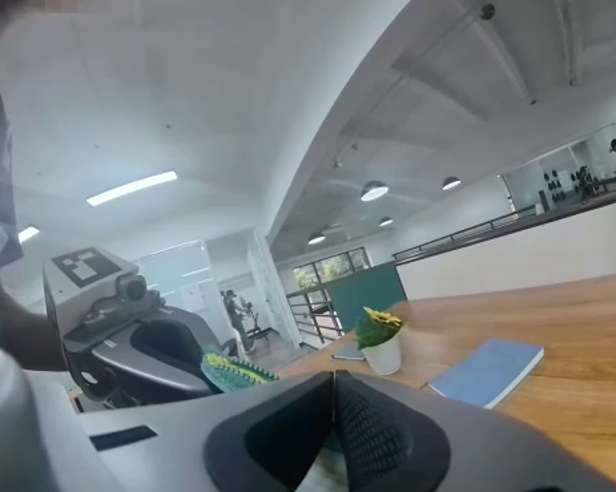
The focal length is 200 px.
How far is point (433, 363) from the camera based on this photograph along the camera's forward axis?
377 millimetres

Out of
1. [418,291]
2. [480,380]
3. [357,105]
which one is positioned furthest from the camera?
[357,105]

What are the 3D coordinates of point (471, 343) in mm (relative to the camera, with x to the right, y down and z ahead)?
(407, 238, 369)

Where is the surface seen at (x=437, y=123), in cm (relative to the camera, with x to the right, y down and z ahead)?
(242.4, -252.1, 324.6)

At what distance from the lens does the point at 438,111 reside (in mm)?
2979

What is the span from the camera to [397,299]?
3.437 feet

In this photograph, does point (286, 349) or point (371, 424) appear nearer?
point (371, 424)

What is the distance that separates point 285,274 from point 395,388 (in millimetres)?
5152

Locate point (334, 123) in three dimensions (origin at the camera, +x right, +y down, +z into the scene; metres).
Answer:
(0.183, -0.962, 1.469)

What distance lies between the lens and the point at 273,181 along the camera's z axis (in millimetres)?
2771

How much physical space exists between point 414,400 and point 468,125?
5.418m

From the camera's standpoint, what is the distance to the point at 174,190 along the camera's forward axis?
320.9 centimetres

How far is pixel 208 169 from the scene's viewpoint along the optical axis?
3.192 meters

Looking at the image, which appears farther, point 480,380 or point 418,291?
point 418,291

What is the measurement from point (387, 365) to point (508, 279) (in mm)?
571

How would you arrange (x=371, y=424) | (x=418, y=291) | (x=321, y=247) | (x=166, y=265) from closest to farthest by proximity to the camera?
1. (x=371, y=424)
2. (x=418, y=291)
3. (x=166, y=265)
4. (x=321, y=247)

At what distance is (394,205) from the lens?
5.200 meters

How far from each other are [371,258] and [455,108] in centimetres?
394.8

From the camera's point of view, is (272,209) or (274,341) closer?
(272,209)

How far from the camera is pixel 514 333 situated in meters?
0.305

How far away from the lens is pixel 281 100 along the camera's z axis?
199.2 centimetres

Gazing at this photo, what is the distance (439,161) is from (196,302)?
6.000 meters

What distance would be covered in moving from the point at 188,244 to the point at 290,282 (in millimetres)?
2658
